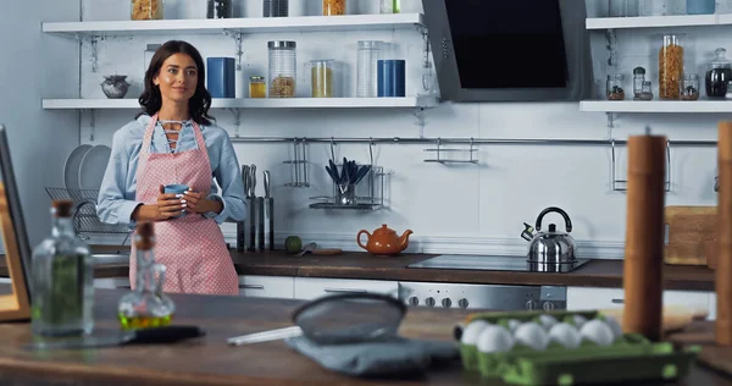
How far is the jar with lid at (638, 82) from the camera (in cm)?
423.8
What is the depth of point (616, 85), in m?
4.254
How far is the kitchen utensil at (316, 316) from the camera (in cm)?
181.9
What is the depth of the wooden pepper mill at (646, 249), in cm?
182.4
